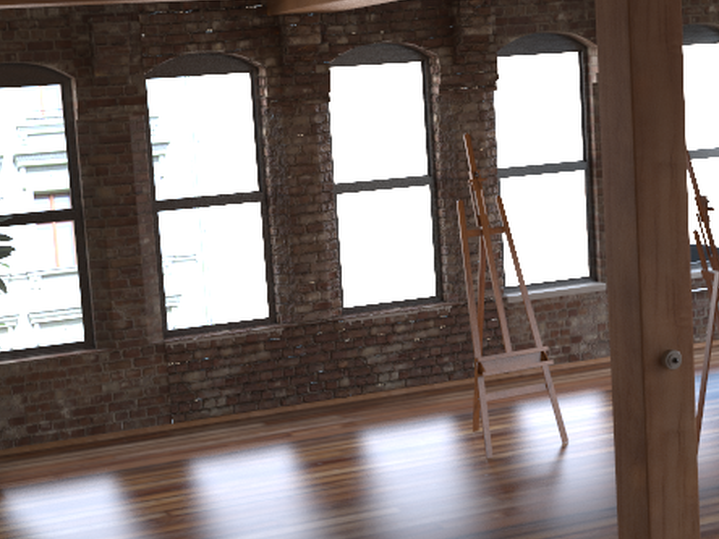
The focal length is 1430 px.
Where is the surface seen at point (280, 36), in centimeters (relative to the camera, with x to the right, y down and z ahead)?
(-60, -178, 1094)

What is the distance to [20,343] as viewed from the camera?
10.7 m

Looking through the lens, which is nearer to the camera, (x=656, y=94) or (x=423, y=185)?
(x=656, y=94)

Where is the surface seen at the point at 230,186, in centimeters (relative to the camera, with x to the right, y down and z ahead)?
(-100, -64, 1118)

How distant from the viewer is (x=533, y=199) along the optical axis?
1217 centimetres

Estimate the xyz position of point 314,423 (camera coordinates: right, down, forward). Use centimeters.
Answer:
(-34, 117, 1087)

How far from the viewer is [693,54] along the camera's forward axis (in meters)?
12.7

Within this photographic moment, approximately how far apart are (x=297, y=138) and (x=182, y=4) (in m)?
1.36

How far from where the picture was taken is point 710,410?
34.4 feet

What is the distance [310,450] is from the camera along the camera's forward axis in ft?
33.0

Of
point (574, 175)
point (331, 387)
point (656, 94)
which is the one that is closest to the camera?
point (656, 94)

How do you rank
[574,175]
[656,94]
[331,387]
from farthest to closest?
[574,175] → [331,387] → [656,94]

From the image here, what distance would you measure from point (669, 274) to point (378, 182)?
503cm

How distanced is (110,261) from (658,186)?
514 centimetres

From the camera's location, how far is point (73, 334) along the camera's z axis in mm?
10807

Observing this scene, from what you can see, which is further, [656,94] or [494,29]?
[494,29]

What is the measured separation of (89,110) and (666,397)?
5.34 m

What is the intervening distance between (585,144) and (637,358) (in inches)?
225

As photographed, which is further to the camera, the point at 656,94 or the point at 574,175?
the point at 574,175

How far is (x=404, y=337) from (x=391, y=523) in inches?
137

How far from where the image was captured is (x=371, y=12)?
1124 cm

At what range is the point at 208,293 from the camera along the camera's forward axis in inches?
440

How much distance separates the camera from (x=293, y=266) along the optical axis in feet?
36.9
